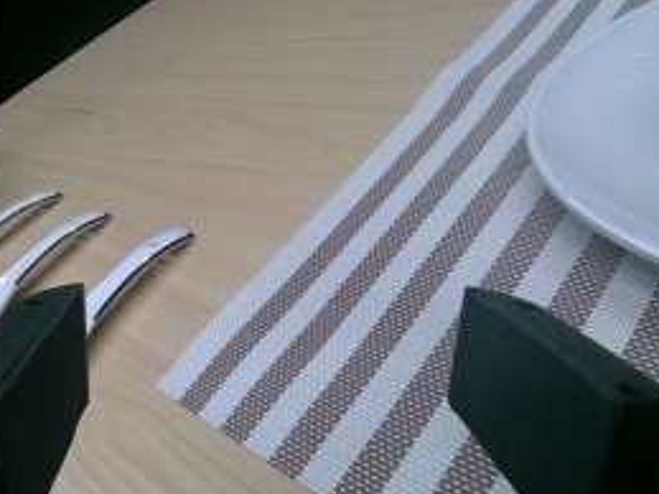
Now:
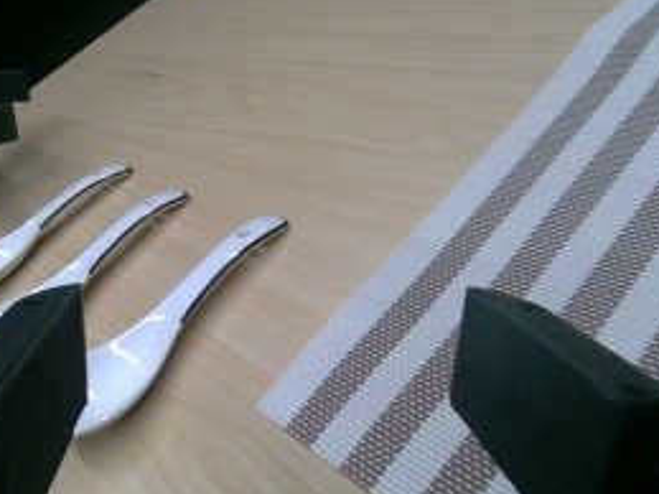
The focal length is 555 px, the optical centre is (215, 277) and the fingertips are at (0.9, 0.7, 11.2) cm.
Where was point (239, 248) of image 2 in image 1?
[148, 255]
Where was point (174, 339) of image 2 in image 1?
[87, 334]
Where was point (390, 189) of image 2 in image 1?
[279, 203]
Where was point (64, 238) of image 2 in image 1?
out of view
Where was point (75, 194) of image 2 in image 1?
[6, 217]
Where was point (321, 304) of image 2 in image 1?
[216, 299]
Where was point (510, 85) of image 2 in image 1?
[380, 117]
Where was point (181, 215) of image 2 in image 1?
[103, 232]
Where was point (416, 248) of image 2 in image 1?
[295, 249]
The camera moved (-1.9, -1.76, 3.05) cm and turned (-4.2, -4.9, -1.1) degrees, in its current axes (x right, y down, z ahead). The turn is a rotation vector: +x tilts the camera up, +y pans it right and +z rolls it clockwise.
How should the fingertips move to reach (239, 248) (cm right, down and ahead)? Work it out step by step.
In image 1: (148, 255)
Lens distortion: small
Without the rotation = (148, 255) rotated by (4.2, 4.9, 1.1) degrees = (196, 213)
Parallax in x = 196 - 239 = -43 px
Pixels from centre = 196 - 215 = -19 px
Depth = (focal length * move right - pixels from centre * move ahead) / parallax = (555 * (-1.9) - (-19) * 3.05) / (-43) = (-1054.5 - (-57.95)) / (-43) = -996.55 / (-43) = 23.2 cm
Right of the camera = (x - centre x) * depth / focal length = (239 - 215) * 23.2 / 555 = 1.0 cm
Down from the camera = (y - centre y) * depth / focal length = (248 - 277) * 23.2 / 555 = -1.2 cm
Offset = (right, down, depth) - fingertips = (1.0, -1.2, 23.2) - (0.9, 0.7, 11.2) = (0.1, -1.9, 12.0) cm
Between the fingers? no
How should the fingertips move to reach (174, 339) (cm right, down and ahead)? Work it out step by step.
In image 1: (87, 334)
Lens distortion: small
Without the rotation = (87, 334) rotated by (4.2, 4.9, 1.1) degrees = (136, 291)
Parallax in y = 291 - 339 = -48 px
Pixels from centre = 291 - 277 = 14 px
Depth = (focal length * move down - pixels from centre * move ahead) / parallax = (555 * (-1.76) - 14 * 3.05) / (-48) = (-976.8 - 42.7) / (-48) = -1019.5 / (-48) = 21.2 cm
Right of the camera = (x - centre x) * depth / focal length = (174 - 215) * 21.2 / 555 = -1.6 cm
Down from the camera = (y - centre y) * depth / focal length = (339 - 277) * 21.2 / 555 = 2.4 cm
Offset = (right, down, depth) - fingertips = (-1.6, 2.4, 21.2) - (0.9, 0.7, 11.2) = (-2.5, 1.7, 10.0) cm
Between the fingers? no
